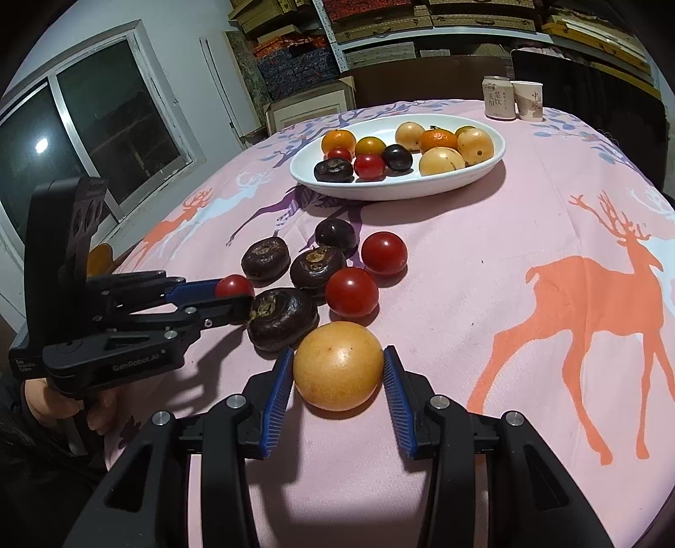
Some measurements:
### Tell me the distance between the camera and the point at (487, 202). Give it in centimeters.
Close to 19.3cm.

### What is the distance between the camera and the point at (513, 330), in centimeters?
Around 11.5cm.

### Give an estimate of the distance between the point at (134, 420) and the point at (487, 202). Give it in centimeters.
approx 34.4cm

